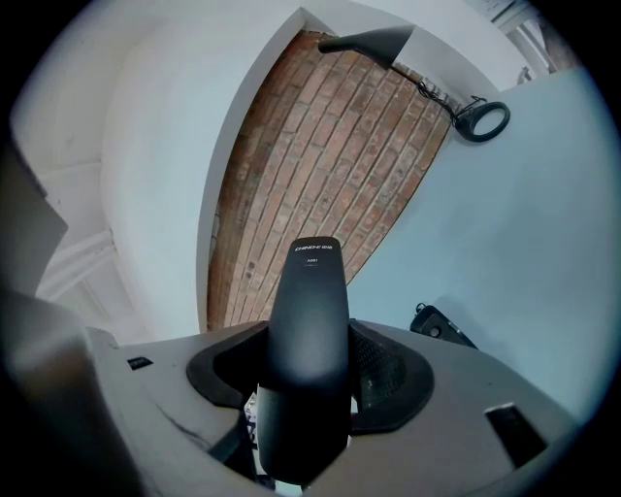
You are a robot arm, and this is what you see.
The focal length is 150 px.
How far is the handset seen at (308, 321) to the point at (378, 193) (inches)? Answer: 20.4in.
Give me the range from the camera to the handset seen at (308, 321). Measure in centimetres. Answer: 8.6cm.
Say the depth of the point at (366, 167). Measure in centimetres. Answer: 44.9cm.
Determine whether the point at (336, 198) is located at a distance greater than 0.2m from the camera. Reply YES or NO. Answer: YES.
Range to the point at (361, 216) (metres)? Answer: 0.518m.
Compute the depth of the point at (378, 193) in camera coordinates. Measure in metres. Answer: 0.475m.
